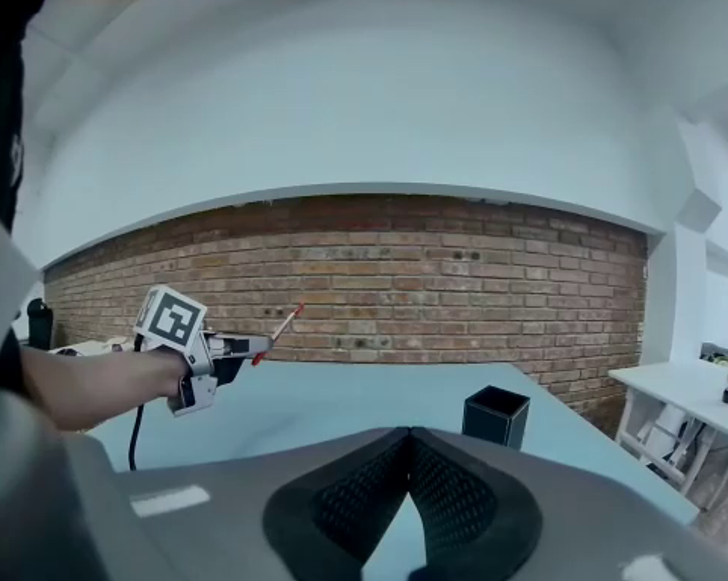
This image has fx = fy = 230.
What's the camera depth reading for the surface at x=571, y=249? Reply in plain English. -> 0.731m, roughly.
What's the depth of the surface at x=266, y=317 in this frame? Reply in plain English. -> The depth is 0.943m.
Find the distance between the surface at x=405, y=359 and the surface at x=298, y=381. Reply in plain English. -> That's roughly 0.402m.
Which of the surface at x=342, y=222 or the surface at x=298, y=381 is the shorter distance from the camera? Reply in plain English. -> Looks like the surface at x=298, y=381.
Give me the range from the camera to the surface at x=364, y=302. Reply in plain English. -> Roughly 0.875m from the viewpoint.
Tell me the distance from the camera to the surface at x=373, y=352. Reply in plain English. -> The surface at x=373, y=352 sits about 0.868m away.
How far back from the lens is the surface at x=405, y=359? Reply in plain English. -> 0.847m or so.
